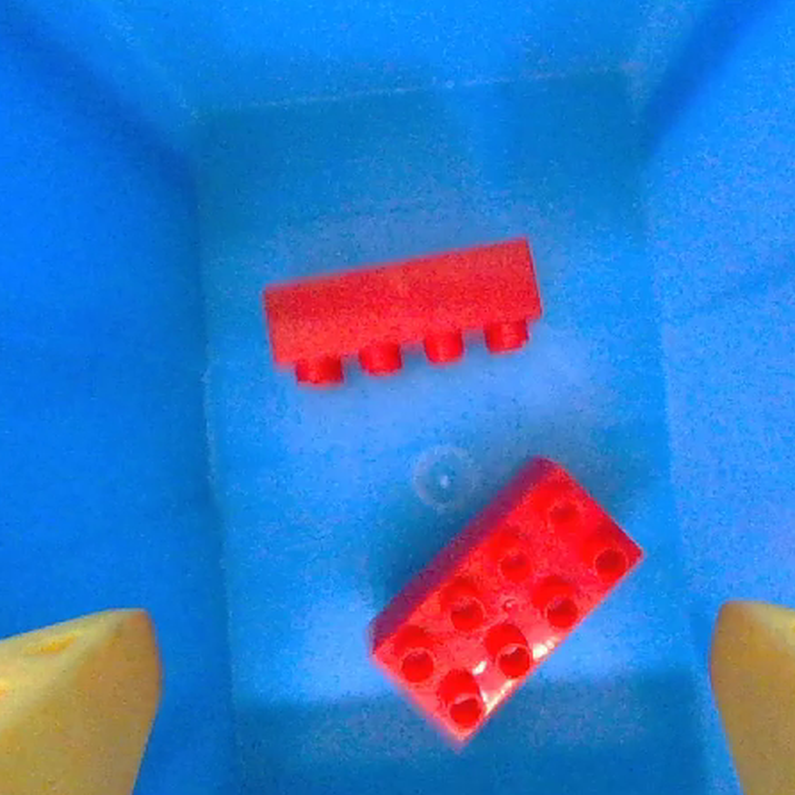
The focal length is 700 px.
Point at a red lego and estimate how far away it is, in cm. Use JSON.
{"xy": [503, 594], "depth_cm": 16.0}
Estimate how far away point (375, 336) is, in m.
0.165
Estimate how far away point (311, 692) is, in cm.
19.0
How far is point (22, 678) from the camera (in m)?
0.071
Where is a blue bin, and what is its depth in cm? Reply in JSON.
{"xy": [737, 145], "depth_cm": 14.0}
